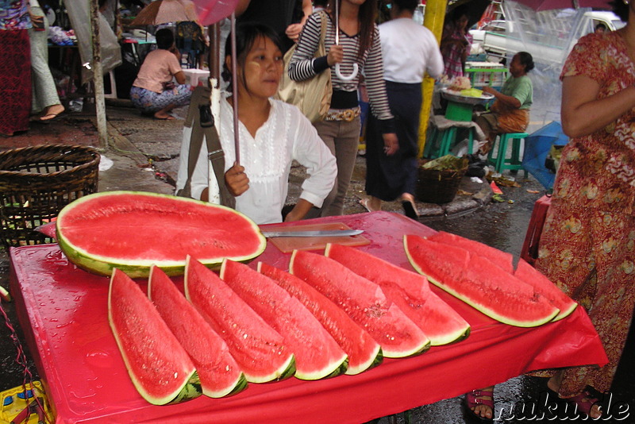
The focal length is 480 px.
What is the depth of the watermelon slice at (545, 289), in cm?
176.5
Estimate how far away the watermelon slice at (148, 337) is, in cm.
120.6
